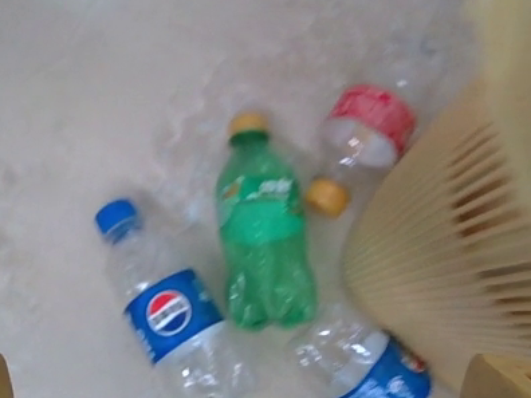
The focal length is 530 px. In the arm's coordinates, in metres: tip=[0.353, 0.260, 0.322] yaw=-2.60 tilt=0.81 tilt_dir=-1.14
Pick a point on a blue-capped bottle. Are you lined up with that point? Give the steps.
Blue-capped bottle: at (185, 365)
Spot straight below the gripper: (192, 376)
Error right in the picture ≈ -0.004 m
Error up in the picture ≈ 0.006 m
Picture right, in the arm's axes = (cos(yaw), sin(yaw)) = (cos(-2.60), sin(-2.60)) = (-0.857, -0.516)
Picture up, in the arm's axes = (-sin(yaw), cos(yaw)) = (0.516, -0.857)
Move = error right × picture right + error up × picture up = -0.004 × (-0.857, -0.516) + 0.006 × (0.516, -0.857) = (0.007, -0.003) m
Goal = tip + move = (0.353, 0.260) + (0.007, -0.003) = (0.360, 0.257) m
Length of the move = √(0.007² + (-0.003)²) = 0.008 m
Lined up (within 0.02 m)? 0.008 < 0.02, so yes
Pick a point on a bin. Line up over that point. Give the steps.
Bin: at (504, 259)
Spot straight below the gripper: (192, 376)
Error right in the picture ≈ 0.104 m
Error up in the picture ≈ 0.040 m
Picture right, in the arm's axes = (cos(yaw), sin(yaw)) = (cos(-2.60), sin(-2.60)) = (-0.857, -0.516)
Picture up, in the arm's axes = (-sin(yaw), cos(yaw)) = (0.516, -0.857)
Move = error right × picture right + error up × picture up = 0.104 × (-0.857, -0.516) + 0.040 × (0.516, -0.857) = (-0.068, -0.088) m
Goal = tip + move = (0.353, 0.260) + (-0.068, -0.088) = (0.285, 0.172) m
Length of the move = √((-0.068)² + (-0.088)²) = 0.111 m
Lined up already (within 0.02 m)? 0.111 ≥ 0.02, so no
